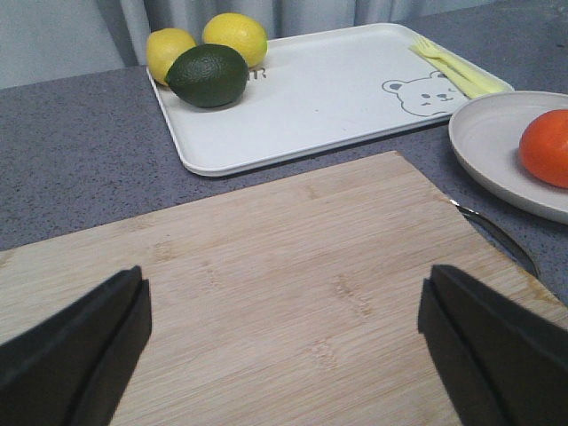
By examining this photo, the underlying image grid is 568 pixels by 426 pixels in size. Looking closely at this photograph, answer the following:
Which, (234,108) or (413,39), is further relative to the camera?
(413,39)

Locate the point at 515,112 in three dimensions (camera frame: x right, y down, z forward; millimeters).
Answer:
(238, -85, 456)

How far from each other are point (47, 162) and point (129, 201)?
0.103 meters

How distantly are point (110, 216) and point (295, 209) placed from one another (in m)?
0.147

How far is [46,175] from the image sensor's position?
38.9 centimetres

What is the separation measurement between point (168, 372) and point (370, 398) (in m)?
0.107

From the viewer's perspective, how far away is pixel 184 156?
39.6cm

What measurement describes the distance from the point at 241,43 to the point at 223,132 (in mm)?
124

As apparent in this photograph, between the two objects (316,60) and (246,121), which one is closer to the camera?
(246,121)

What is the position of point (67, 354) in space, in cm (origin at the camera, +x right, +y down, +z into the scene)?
(-3.7, 2.7, 7.6)

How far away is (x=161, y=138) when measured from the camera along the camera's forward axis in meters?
0.431

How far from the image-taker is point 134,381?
0.232 meters

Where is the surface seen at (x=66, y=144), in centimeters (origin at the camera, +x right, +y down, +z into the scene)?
(-21.0, -4.9, 42.5)

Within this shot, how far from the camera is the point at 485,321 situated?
85 millimetres

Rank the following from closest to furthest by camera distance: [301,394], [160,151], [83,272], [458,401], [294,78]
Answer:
[458,401] → [301,394] → [83,272] → [160,151] → [294,78]

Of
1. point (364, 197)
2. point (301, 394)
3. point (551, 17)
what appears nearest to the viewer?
point (301, 394)

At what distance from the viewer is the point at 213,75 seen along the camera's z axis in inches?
17.08

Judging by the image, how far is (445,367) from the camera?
0.099m

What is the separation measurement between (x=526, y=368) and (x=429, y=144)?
0.380 metres

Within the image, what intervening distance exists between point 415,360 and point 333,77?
369 mm

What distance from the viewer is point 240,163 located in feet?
1.243

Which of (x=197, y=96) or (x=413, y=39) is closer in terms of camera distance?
(x=197, y=96)

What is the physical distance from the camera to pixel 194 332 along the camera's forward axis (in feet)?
0.832
